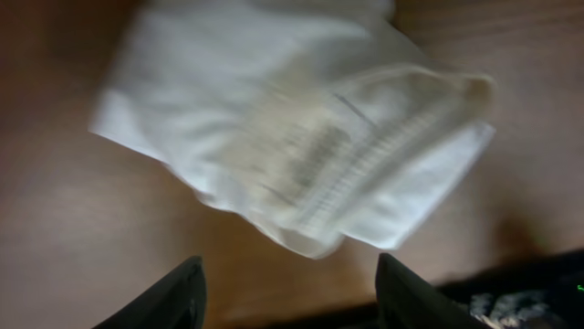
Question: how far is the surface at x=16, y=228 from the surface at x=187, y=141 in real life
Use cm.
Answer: 20.1

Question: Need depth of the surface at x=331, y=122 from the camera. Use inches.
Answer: 5.4

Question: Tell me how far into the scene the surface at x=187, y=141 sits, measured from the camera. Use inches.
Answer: 5.8

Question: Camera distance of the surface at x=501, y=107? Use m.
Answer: 0.240

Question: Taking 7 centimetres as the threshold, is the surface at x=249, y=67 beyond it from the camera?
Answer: Yes

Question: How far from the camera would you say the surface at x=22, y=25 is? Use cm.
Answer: 16.2

